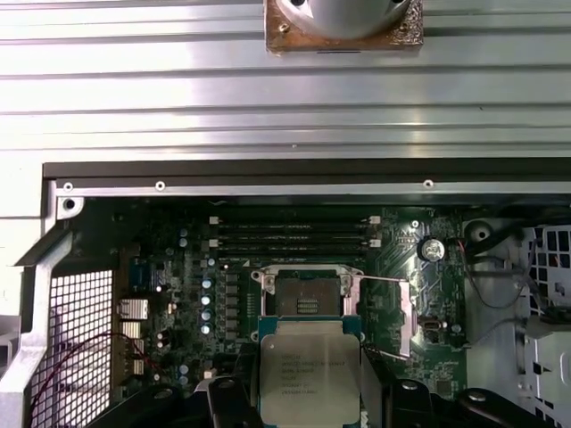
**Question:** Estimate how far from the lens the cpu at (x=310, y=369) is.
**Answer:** 15.0 centimetres

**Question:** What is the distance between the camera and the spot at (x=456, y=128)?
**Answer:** 34.8 centimetres

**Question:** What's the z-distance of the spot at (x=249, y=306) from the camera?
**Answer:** 32.4 centimetres

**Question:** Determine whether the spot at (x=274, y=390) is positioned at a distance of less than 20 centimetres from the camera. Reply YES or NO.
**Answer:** YES

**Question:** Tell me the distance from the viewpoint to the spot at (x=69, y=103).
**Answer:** 37.0 centimetres

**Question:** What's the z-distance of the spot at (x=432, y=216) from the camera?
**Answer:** 32.5 centimetres

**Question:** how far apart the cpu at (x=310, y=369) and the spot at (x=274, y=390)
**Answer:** 1.8 centimetres

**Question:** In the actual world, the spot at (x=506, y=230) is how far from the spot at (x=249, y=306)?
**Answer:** 25.4 centimetres

